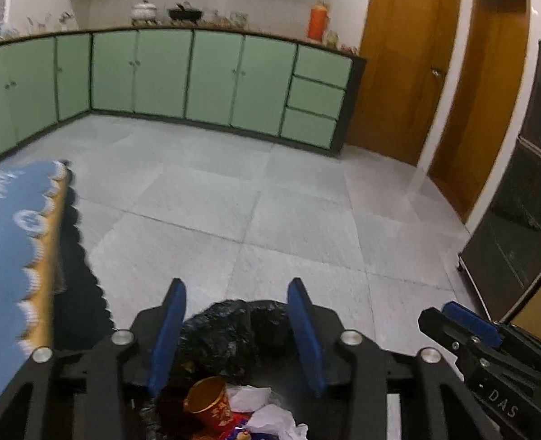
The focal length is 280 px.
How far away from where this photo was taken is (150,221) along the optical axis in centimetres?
101.8

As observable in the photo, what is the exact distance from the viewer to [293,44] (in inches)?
62.71

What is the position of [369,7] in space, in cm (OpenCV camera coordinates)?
(92.1, -180.0, 175.7)

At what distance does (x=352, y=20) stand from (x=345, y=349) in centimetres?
258.6

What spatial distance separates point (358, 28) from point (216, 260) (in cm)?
224.0

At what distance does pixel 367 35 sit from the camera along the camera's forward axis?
6.266 feet

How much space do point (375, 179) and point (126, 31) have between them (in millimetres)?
2203

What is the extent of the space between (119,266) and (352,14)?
97.94 inches

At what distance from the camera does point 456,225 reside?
163.2cm

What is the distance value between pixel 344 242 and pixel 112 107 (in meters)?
2.10

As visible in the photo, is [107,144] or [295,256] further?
[107,144]

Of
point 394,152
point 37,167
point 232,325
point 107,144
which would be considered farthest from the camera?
point 394,152

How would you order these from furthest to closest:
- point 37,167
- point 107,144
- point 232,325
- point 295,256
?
point 107,144, point 295,256, point 232,325, point 37,167

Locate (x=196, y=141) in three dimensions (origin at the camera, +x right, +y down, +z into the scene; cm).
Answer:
(-48.9, -53.0, 176.6)

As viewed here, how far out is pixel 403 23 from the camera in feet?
5.84

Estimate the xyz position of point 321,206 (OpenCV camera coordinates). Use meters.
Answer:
(0.256, -0.066, 1.388)

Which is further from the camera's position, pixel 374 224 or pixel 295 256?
pixel 374 224

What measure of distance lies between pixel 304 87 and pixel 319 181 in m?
0.69

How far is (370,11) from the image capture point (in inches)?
70.04

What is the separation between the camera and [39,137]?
4.731 feet

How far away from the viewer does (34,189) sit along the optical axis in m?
0.22

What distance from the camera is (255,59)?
1677mm

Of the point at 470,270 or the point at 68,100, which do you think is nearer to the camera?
the point at 470,270
